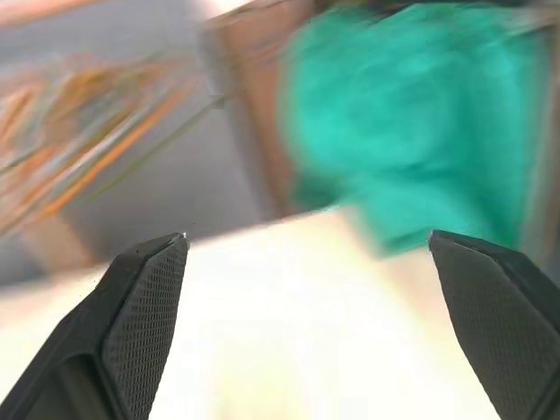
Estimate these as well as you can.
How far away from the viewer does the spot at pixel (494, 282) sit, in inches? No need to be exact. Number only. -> 3
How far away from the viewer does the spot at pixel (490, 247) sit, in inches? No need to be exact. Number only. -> 3
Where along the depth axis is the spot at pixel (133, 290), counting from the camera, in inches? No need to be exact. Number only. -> 3
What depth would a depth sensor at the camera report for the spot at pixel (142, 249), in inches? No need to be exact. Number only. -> 3
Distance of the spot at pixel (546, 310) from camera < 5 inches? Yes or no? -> Yes.
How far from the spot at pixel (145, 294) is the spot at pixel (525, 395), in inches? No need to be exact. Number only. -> 3
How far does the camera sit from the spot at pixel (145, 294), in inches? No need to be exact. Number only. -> 3
